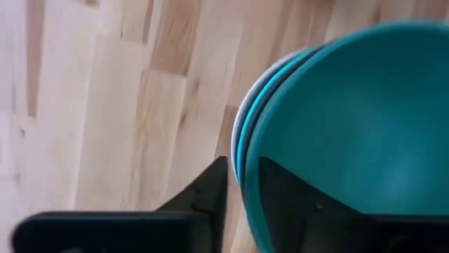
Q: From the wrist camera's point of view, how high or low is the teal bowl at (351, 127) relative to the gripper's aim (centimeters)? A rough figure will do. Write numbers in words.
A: Up by one centimetre.
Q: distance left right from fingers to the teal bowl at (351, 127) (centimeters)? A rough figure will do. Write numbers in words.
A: Right by six centimetres.
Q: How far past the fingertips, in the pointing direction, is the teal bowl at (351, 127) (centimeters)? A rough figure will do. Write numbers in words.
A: Three centimetres.
